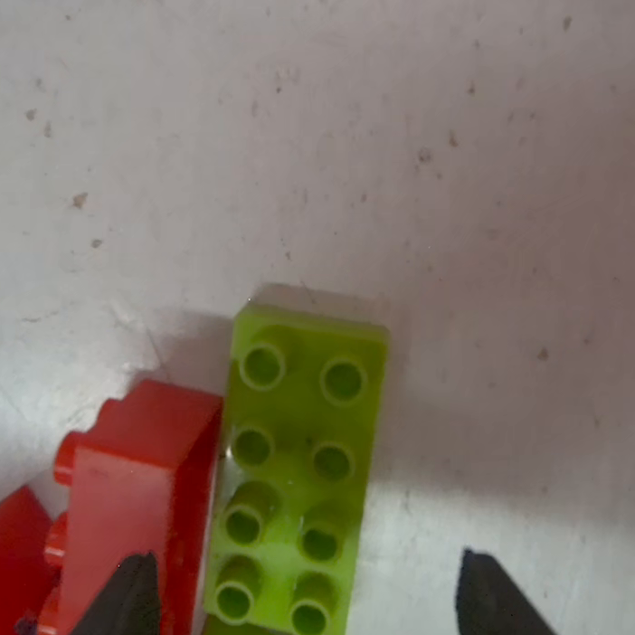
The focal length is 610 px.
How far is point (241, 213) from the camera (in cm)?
13.0
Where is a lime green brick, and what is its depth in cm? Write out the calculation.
Position in the image: (307, 364)
Opposite edges: (267, 626), (314, 315)
Size in pixels = sqrt((314 - 267)^2 + (626 - 315)^2) = 315 px
True size ≈ 6.3 cm
Depth = focal length * true size / size in pixels = 610 * 6.3 / 315 = 12.2 cm
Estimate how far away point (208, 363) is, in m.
0.14
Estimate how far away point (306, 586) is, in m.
0.12
